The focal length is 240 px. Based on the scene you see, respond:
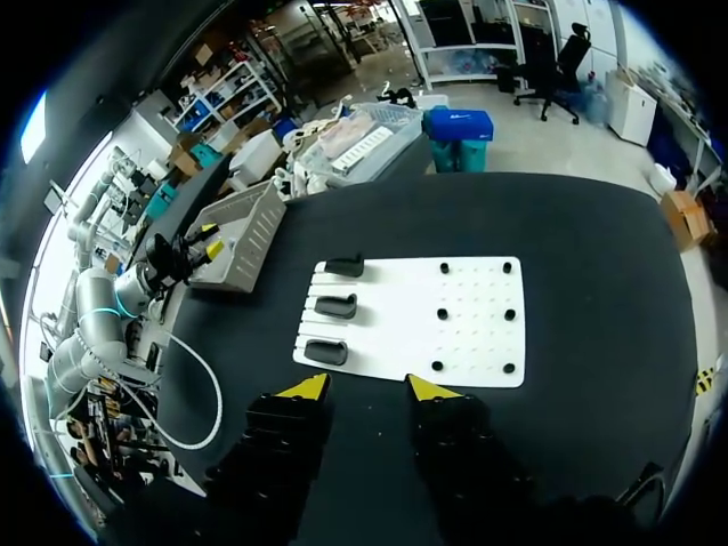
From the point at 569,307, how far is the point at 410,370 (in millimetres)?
214

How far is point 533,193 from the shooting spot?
0.981 feet

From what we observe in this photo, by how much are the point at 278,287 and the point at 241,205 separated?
0.975 feet

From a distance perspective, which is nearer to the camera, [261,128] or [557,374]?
[557,374]

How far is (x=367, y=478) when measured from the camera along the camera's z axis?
21.0 cm

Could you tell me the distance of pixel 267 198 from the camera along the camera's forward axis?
458 millimetres

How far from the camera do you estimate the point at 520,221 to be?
288 millimetres

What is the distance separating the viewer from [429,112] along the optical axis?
1080mm

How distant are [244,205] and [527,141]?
1.929m

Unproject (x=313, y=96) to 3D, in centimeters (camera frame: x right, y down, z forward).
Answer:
(-82.0, -283.6, 303.8)

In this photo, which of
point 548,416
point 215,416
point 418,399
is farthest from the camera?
point 215,416

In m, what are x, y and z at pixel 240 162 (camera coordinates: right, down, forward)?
(-0.863, -0.779, 1.398)

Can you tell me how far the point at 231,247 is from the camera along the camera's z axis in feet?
1.804

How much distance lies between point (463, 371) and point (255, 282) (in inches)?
15.63

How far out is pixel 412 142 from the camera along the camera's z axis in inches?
26.44

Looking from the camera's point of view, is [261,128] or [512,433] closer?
[512,433]

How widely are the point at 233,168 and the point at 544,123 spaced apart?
2539 millimetres

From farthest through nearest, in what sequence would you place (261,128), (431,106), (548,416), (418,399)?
(261,128) → (431,106) → (548,416) → (418,399)

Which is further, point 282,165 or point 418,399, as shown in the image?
point 282,165

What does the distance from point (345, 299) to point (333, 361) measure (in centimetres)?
7.8

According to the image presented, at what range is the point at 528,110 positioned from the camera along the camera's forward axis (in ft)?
4.866

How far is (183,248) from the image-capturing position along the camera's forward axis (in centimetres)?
39.4

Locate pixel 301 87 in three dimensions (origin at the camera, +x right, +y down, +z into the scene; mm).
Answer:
(-964, -2872, 2807)
